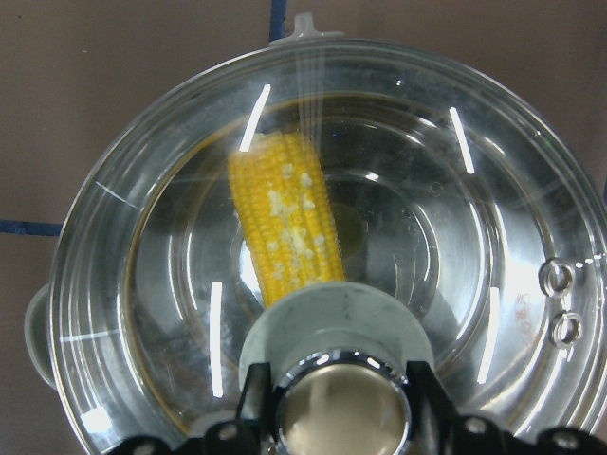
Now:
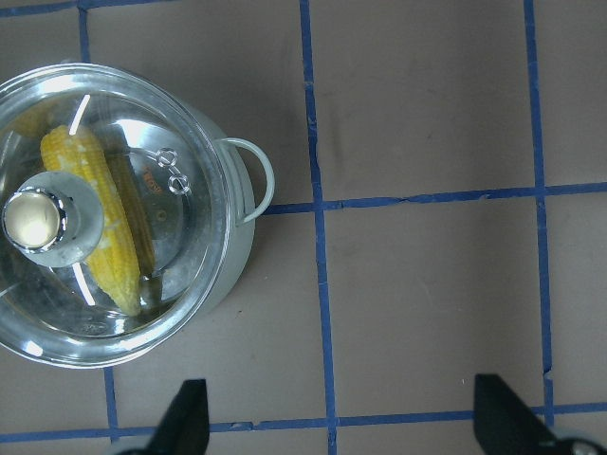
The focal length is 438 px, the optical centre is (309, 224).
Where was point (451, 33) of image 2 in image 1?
out of view
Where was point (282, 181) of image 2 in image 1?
hidden
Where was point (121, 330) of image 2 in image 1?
out of view
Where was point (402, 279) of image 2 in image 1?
out of view
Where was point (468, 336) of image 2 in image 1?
out of view
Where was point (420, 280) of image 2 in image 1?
out of view
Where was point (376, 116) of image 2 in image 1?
out of view
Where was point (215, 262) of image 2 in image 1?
hidden
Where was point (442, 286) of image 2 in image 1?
out of view
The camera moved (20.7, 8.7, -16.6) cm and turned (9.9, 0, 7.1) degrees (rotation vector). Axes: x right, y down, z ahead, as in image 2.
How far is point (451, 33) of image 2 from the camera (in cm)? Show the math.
Match in image 1: out of view, so can't triangulate
Depth ≈ 46.6 cm
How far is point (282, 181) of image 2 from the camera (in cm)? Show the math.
Match in image 1: hidden, so can't triangulate
Depth ≈ 47.7 cm
